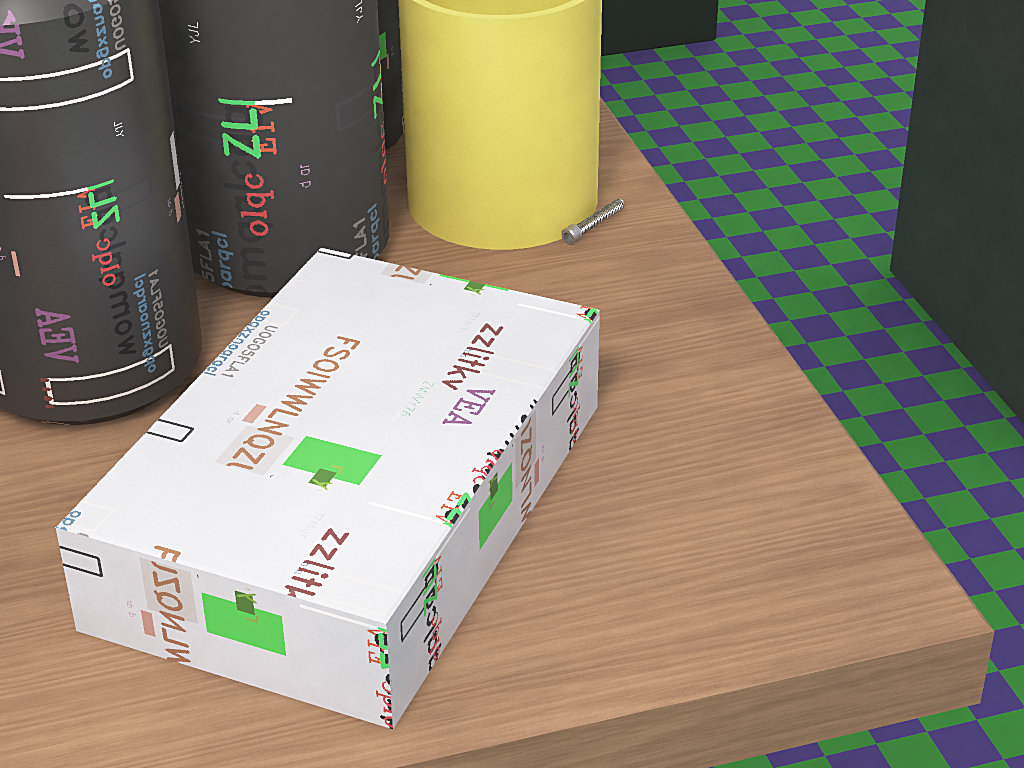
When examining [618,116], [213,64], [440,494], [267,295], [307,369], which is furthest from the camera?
[618,116]

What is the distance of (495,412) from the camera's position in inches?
19.05

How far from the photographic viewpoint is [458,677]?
1.495ft

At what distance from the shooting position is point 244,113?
1.803 ft

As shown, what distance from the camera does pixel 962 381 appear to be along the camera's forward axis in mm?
2142

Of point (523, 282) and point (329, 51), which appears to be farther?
point (523, 282)

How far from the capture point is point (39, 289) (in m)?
0.506

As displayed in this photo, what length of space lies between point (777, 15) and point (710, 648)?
2.606 metres

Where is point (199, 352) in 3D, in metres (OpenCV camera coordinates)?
(-0.095, -0.010, 0.558)

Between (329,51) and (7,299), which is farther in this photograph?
(329,51)

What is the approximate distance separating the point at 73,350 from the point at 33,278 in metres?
0.025

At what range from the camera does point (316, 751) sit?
17.17 inches

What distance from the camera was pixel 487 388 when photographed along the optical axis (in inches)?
19.39

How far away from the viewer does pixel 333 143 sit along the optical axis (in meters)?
0.564

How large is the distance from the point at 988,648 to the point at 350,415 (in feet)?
0.577

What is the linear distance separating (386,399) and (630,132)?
2.192 meters

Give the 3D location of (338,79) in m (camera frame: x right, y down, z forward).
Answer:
(-0.052, -0.092, 0.554)
